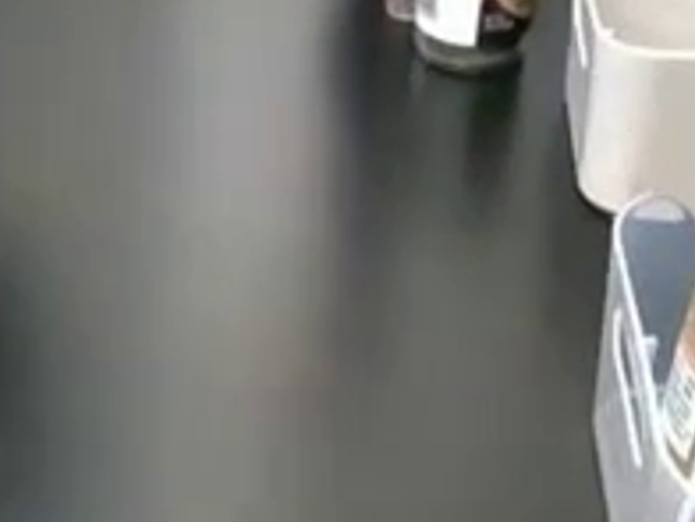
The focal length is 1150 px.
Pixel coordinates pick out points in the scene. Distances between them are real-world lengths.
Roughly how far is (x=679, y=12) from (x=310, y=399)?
303 millimetres

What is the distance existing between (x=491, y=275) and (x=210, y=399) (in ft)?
0.451

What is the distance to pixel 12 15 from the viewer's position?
2.260 ft

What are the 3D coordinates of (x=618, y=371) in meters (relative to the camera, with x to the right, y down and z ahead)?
(0.085, 0.036, 0.382)

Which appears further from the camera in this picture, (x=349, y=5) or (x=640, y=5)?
(x=349, y=5)

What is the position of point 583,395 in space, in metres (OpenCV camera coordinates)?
(0.088, 0.053, 0.452)

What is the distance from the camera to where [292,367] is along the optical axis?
459 mm

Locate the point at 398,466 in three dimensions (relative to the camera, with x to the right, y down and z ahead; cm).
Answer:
(1.8, 7.5, 42.0)

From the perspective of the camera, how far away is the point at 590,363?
46.5 cm

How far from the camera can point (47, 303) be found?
0.485m

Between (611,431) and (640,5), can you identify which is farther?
(640,5)

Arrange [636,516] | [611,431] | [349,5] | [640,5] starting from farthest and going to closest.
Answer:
[349,5] > [640,5] > [611,431] > [636,516]

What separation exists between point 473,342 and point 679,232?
9.7cm

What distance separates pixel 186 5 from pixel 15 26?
0.101m

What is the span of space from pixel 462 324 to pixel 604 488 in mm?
97

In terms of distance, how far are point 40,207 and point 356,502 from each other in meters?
0.229

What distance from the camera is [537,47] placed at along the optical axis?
658 mm

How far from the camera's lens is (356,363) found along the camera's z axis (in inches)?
18.13

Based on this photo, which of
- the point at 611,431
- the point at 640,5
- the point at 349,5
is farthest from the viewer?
the point at 349,5

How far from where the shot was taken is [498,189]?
1.825 feet

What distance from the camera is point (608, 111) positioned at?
1.684ft

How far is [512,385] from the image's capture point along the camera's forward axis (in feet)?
1.489

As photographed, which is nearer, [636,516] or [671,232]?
[636,516]
